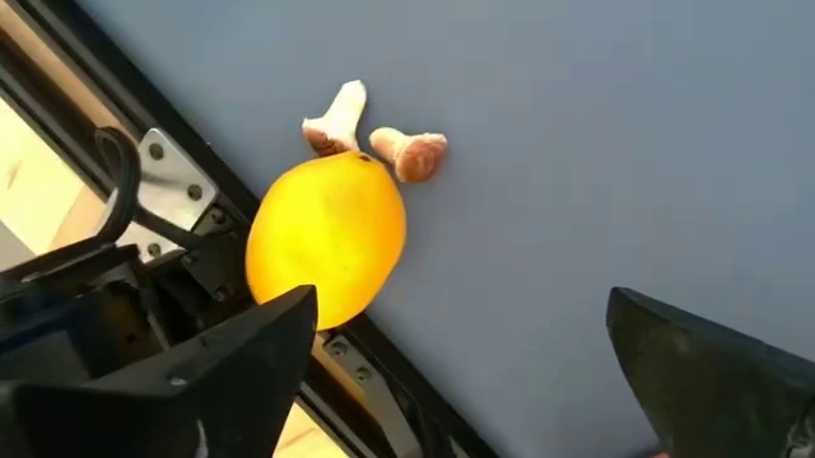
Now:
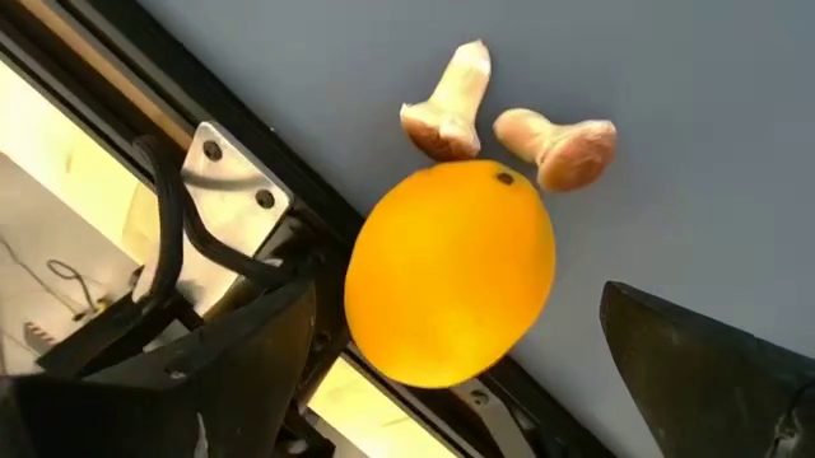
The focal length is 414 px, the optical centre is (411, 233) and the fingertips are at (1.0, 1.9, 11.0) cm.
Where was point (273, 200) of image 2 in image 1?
[201, 193]
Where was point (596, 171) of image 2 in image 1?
[433, 166]
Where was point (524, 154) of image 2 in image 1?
[387, 156]
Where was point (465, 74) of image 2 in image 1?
[348, 100]
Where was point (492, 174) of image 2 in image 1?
[355, 156]
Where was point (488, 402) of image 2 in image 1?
[370, 379]
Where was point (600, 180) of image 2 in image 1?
[438, 177]
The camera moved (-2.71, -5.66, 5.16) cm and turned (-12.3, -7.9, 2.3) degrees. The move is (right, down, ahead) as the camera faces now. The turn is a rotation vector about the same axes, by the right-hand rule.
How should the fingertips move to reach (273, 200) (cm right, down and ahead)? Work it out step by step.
In image 1: (201, 193)
Lens distortion: small
Corrected for the turn = (201, 193) rotated by (12.3, 7.9, -2.3) degrees = (259, 112)
Shift in y = 112 - 200 = -88 px
Pixels from centre = 112 - 233 = -121 px
Depth = (focal length · move down - pixels from centre · move ahead) / shift = (414 · (-5.66) - (-121) · 5.16) / (-88) = (-2343.24 - (-624.36)) / (-88) = -1718.88 / (-88) = 19.5 cm
Right of the camera = (x - centre x) · depth / focal length = (273 - 411) · 19.5 / 414 = -6.5 cm
Down from the camera = (y - centre y) · depth / focal length = (200 - 233) · 19.5 / 414 = -1.6 cm
Offset = (right, down, depth) - fingertips = (-6.5, -1.6, 19.5) - (1.0, 1.9, 11.0) = (-7.5, -3.5, 8.5) cm
Between the fingers? no
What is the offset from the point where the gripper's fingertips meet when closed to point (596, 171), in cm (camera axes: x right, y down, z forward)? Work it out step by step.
In image 1: (433, 166)
Lens distortion: small
Corrected for the turn = (433, 166) rotated by (12.3, 7.9, -2.3) degrees = (490, 66)
Shift in x = 490 - 596 = -106 px
Pixels from centre = 490 - 411 = 79 px
Depth = (focal length · move right - pixels from centre · move ahead) / shift = (414 · (-2.71) - 79 · 5.16) / (-106) = (-1121.94 - 407.64) / (-106) = -1529.58 / (-106) = 14.4 cm
Right of the camera = (x - centre x) · depth / focal length = (596 - 411) · 14.4 / 414 = 6.4 cm
Down from the camera = (y - centre y) · depth / focal length = (171 - 233) · 14.4 / 414 = -2.2 cm
Offset = (right, down, depth) - fingertips = (6.4, -2.2, 14.4) - (1.0, 1.9, 11.0) = (5.4, -4.1, 3.4) cm
Between the fingers? no
